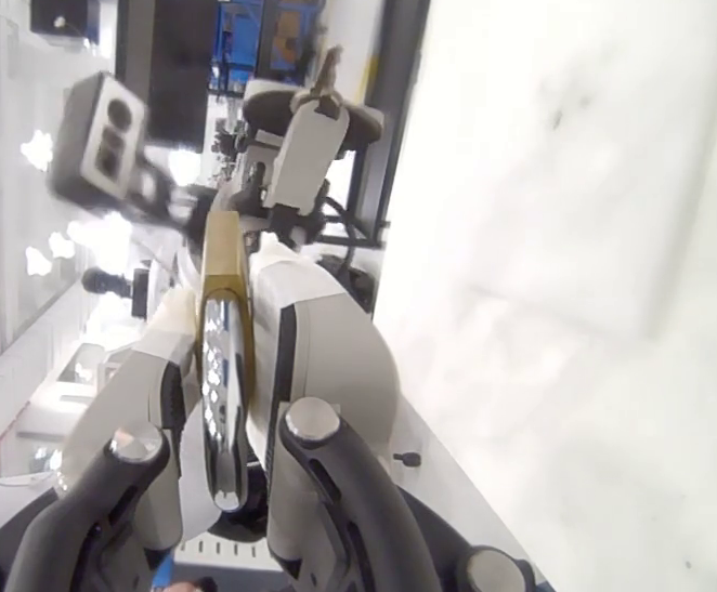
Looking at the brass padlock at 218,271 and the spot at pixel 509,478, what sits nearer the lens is the brass padlock at 218,271.
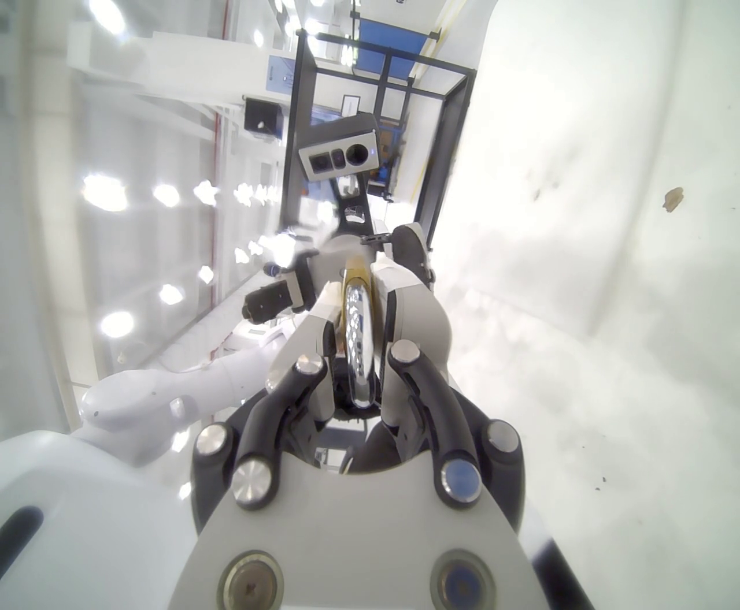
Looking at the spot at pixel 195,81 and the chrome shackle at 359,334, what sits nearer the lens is the chrome shackle at 359,334.
